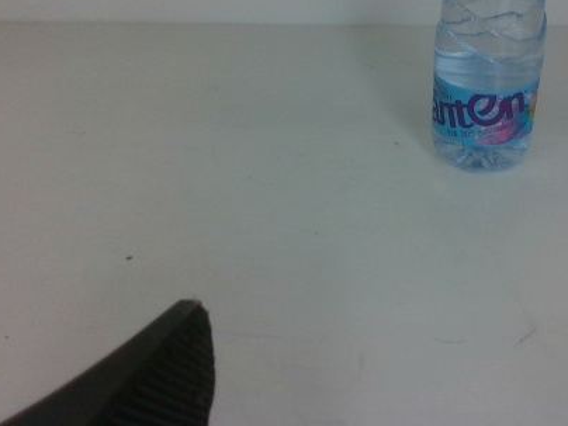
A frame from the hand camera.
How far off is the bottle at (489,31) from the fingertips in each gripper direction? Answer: 6 cm right; 2 cm up; 26 cm forward
